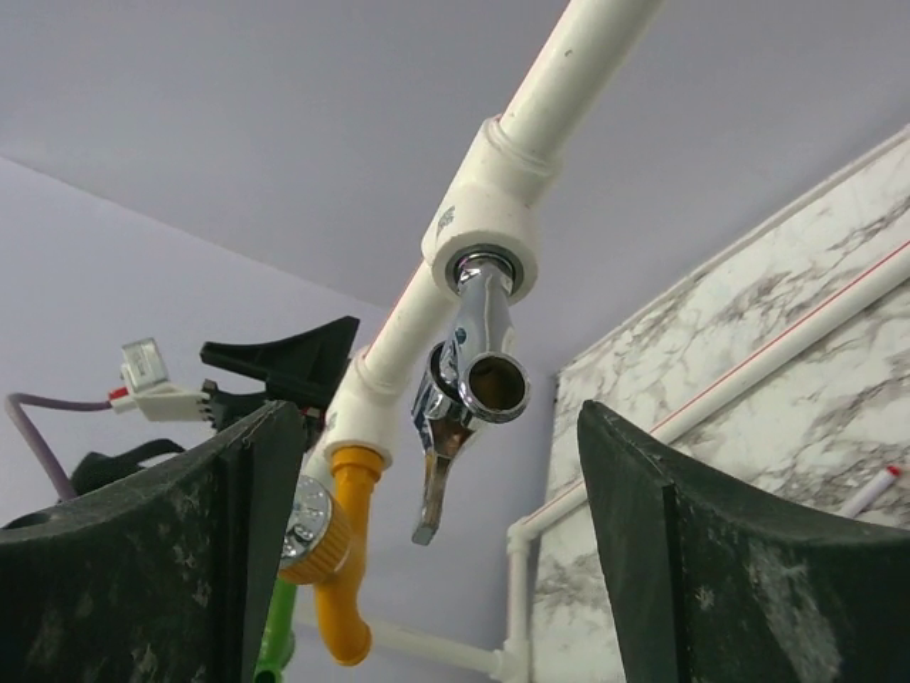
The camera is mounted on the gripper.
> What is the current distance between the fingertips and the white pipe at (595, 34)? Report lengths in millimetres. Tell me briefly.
Straight-line range from the fingertips to the white pipe at (595, 34): 117 mm.
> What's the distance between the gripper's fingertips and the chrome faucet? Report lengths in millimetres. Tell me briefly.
The gap between the jaw tips and the chrome faucet is about 14 mm.
